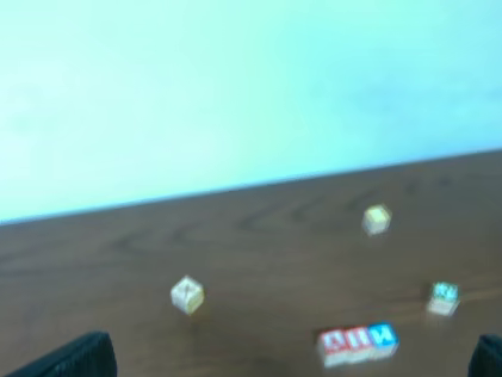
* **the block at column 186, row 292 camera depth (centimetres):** 50.5
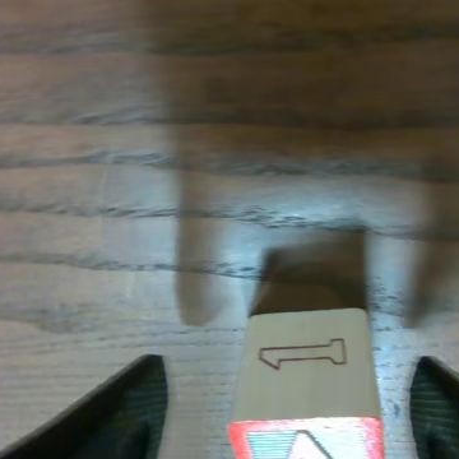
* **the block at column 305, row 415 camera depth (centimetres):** 7.7
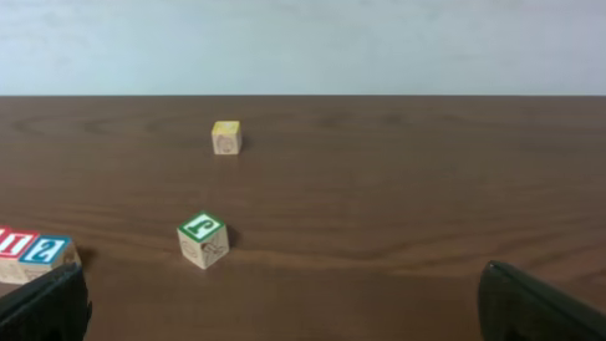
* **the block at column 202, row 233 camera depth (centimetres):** 32.9
